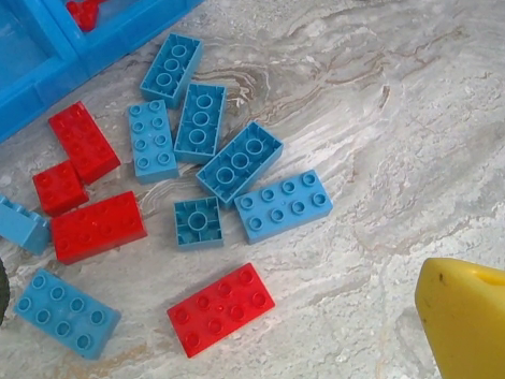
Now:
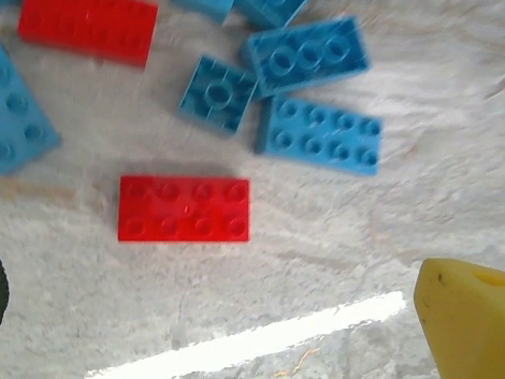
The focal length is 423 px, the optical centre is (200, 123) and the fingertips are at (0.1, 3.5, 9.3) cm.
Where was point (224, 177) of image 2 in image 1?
[232, 271]
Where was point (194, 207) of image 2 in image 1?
[224, 302]
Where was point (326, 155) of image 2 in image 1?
[291, 215]
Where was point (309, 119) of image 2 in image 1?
[265, 199]
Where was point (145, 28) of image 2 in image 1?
[132, 209]
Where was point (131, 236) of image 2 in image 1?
[195, 349]
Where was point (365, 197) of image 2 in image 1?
[343, 224]
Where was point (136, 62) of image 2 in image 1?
[139, 232]
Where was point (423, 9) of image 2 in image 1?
[300, 83]
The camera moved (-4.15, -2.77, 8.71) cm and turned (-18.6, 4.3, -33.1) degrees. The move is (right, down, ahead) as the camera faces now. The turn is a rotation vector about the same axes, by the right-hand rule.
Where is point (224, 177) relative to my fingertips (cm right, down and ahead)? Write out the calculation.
Same point in image 1: (232, 271)
Lens distortion: small
With the camera's turn undone = (232, 271) rotated by (18.6, -4.3, 33.1) degrees = (157, 120)
Shift in x = 157 - 224 = -67 px
Pixels from centre = 157 - 200 = -43 px
Depth = (focal length × move right - pixels from centre × move ahead) / shift = (423 × (-4.15) - (-43) × 8.71) / (-67) = (-1755.45 - (-374.53)) / (-67) = -1380.92 / (-67) = 20.6 cm
Right of the camera = (x - centre x) × depth / focal length = (224 - 200) × 20.6 / 423 = 1.2 cm
Down from the camera = (y - centre y) × depth / focal length = (177 - 123) × 20.6 / 423 = 2.6 cm
From the fingertips = (right, down, depth) - fingertips = (1.2, 2.6, 20.6) - (0.1, 3.5, 9.3) = (1.1, -0.9, 11.3) cm
Between the fingers? no
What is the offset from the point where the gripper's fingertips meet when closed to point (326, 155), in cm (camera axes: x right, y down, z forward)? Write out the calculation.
Same point in image 1: (291, 215)
Lens distortion: small
With the camera's turn undone = (291, 215) rotated by (18.6, -4.3, 33.1) degrees = (233, 108)
Shift in x = 233 - 326 = -93 px
Pixels from centre = 233 - 200 = 33 px
Depth = (focal length × move right - pixels from centre × move ahead) / shift = (423 × (-4.15) - 33 × 8.71) / (-93) = (-1755.45 - 287.43) / (-93) = -2042.88 / (-93) = 22.0 cm
Right of the camera = (x - centre x) × depth / focal length = (326 - 200) × 22.0 / 423 = 6.6 cm
Down from the camera = (y - centre y) × depth / focal length = (155 - 123) × 22.0 / 423 = 1.7 cm
From the fingertips = (right, down, depth) - fingertips = (6.6, 1.7, 22.0) - (0.1, 3.5, 9.3) = (6.5, -1.8, 12.7) cm
Between the fingers? no
